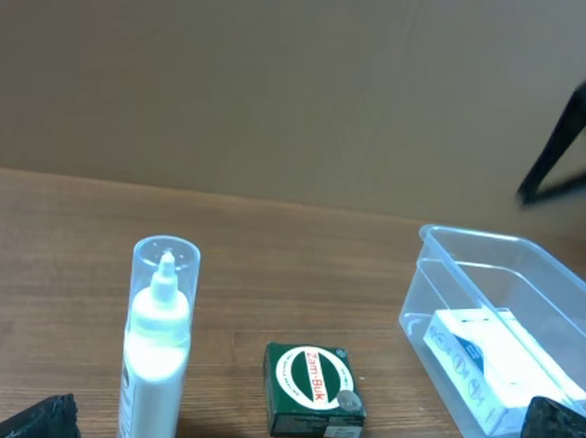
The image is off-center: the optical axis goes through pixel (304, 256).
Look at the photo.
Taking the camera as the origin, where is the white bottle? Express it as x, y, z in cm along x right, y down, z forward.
(-6.4, 3.0, 20.3)
